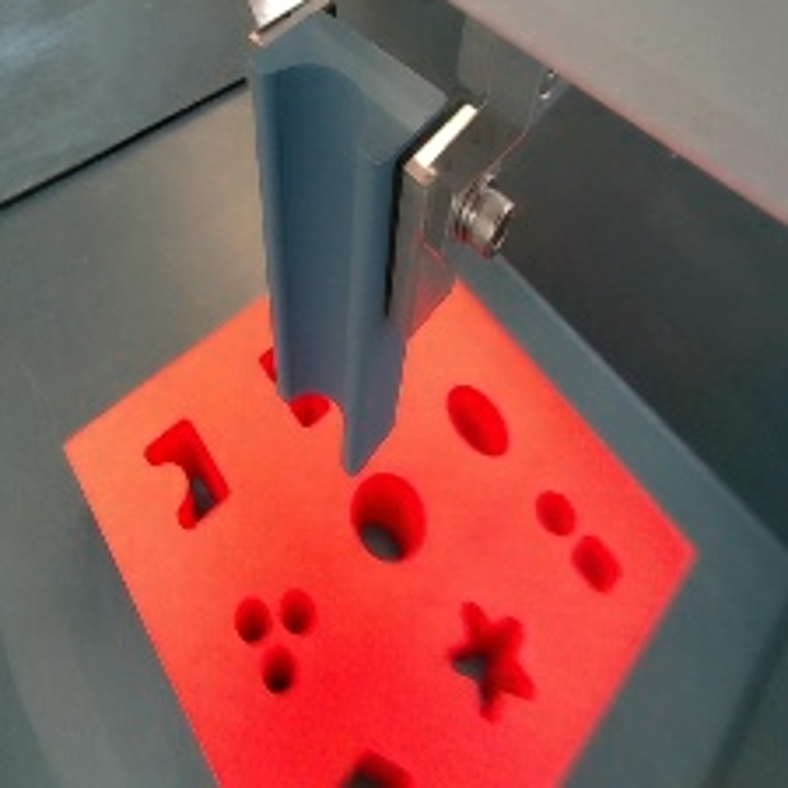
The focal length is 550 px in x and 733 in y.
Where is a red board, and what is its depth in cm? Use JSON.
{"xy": [464, 607], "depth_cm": 25.5}
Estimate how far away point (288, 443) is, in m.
0.284
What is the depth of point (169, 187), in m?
0.430
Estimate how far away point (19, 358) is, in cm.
35.0
